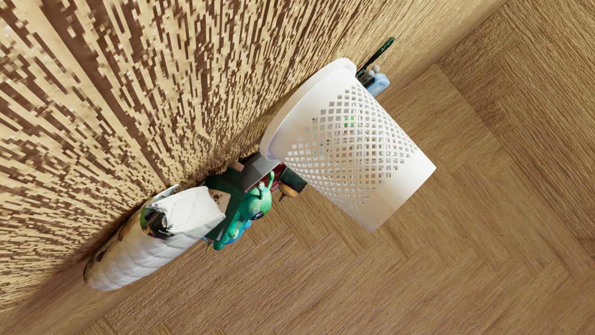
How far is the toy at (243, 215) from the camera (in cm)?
86.0
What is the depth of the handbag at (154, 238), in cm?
61.1
